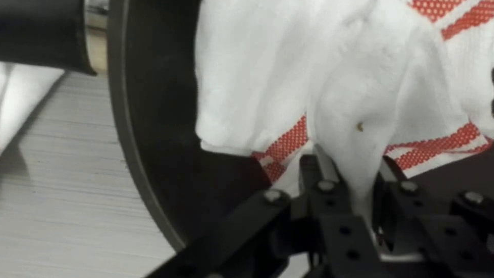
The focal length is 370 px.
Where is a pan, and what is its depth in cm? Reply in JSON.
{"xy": [85, 20], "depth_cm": 13.3}
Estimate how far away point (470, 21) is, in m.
0.139
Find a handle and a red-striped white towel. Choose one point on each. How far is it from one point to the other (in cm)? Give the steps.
Handle: at (20, 17), depth ≈ 12.7 cm
Red-striped white towel: at (353, 39), depth ≈ 13.9 cm
Offset across the image ≈ 11.5 cm
Depth offset = 13.9 - 12.7 = 1.2 cm
Total distance = sqrt(offset across the image^2 + depth offset^2) = sqrt(11.5^2 + 1.2^2) = 11.6 cm
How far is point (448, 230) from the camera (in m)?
0.101
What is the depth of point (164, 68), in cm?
15.7
